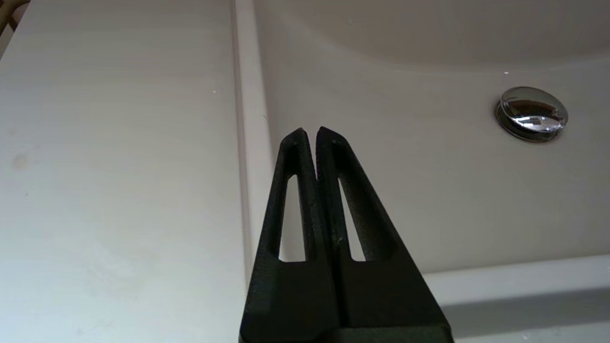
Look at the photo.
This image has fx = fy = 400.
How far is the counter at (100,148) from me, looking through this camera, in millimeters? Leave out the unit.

317

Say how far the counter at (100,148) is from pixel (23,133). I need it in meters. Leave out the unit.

0.073

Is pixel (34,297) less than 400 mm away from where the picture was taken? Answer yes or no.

Yes

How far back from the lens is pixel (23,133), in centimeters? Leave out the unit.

32.1

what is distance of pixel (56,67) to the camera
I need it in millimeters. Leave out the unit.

372

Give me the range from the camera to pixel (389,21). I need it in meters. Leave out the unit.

0.433

